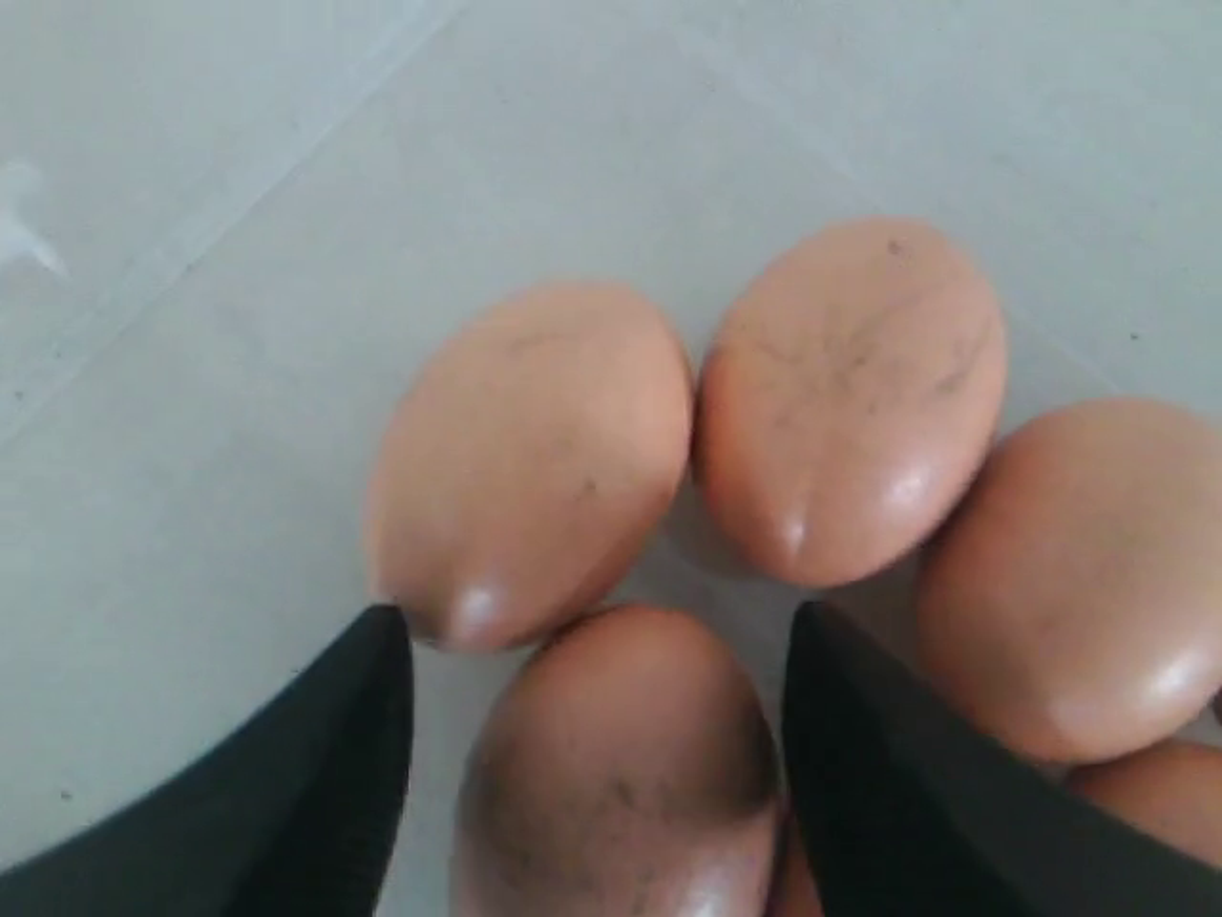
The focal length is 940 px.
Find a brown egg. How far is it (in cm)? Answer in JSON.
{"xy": [854, 377], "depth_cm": 12.5}
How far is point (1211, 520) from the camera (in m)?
0.13
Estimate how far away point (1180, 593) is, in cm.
12.3
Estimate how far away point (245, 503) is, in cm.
16.1
